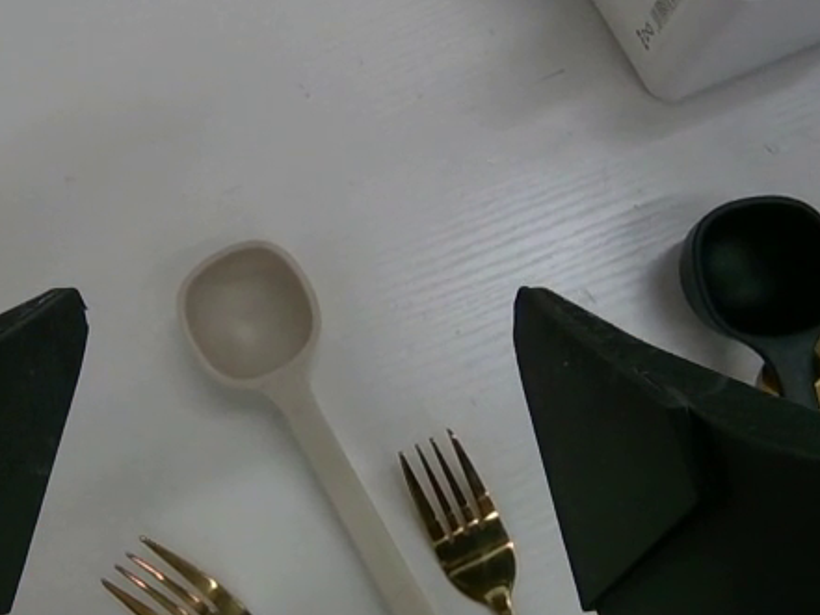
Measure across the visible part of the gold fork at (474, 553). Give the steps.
Physical size ~ 2.3 cm
Opposite edges: (443, 569), (508, 537)
Apparent size = sqrt((508 - 443)**2 + (569 - 537)**2) = 72 px
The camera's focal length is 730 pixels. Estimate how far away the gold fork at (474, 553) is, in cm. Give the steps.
Distance = focal length * physical size / apparent size = 730 * 2.3 / 72 = 23.3 cm
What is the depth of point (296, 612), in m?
0.235
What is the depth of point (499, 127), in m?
0.277
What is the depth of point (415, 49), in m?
0.290
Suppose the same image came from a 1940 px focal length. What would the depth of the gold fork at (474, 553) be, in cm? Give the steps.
Distance = focal length * physical size / apparent size = 1940 * 2.3 / 72 = 62.0 cm
